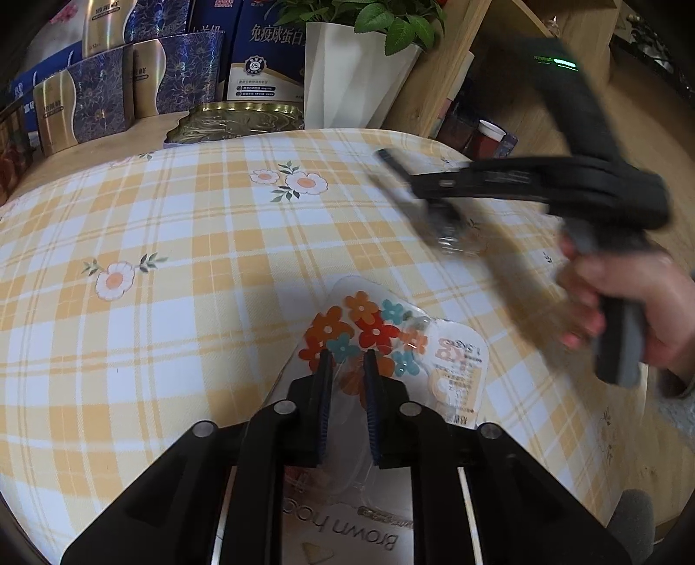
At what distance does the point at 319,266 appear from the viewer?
0.559ft

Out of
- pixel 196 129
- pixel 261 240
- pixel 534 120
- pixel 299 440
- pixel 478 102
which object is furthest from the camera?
pixel 478 102

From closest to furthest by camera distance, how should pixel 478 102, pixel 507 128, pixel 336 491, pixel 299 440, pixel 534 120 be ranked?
1. pixel 299 440
2. pixel 336 491
3. pixel 534 120
4. pixel 507 128
5. pixel 478 102

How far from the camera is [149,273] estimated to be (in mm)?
130

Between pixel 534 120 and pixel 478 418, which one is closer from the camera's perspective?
pixel 478 418

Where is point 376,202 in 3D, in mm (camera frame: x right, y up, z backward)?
(29, 79, -236)

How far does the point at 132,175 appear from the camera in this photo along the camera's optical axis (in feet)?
0.572

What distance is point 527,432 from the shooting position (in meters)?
0.134

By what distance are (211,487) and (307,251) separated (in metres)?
0.148

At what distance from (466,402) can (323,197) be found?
7.48 inches

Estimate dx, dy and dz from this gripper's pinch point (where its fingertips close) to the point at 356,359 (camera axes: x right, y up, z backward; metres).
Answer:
(0.006, -0.002, -0.008)

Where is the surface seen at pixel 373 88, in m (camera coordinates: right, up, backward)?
(0.038, 0.273, -0.289)

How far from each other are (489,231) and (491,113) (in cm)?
60.5

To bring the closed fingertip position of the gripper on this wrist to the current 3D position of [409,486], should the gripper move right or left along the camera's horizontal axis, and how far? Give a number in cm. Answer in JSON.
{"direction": "right", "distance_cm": 3.2}

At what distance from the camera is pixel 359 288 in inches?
6.60

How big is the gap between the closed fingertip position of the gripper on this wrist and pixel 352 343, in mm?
14

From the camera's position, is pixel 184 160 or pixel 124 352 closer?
pixel 124 352

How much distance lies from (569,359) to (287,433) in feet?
0.890

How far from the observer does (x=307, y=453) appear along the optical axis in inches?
2.53

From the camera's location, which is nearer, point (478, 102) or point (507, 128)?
point (507, 128)

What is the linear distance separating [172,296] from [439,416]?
0.467 feet

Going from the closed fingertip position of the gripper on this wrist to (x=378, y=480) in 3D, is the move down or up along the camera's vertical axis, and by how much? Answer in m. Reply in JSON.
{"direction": "down", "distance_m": 0.055}

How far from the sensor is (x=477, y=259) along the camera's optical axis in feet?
0.758

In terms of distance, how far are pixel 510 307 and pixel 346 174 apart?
0.661 ft

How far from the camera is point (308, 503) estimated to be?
0.289 ft

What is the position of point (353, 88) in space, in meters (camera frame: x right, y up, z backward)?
(0.010, 0.268, -0.286)

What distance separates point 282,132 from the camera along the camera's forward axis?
283 millimetres
